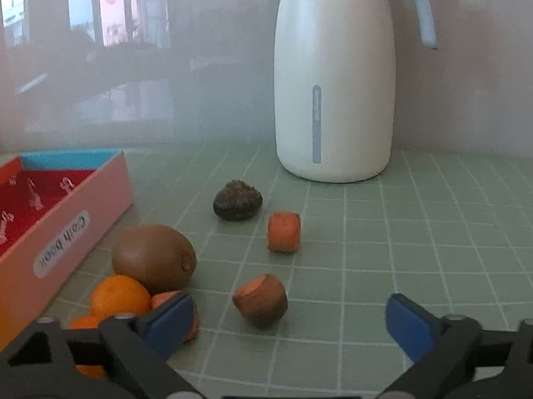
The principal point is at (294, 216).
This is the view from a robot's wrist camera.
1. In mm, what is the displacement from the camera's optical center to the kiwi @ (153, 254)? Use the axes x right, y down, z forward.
-87, 25, 214
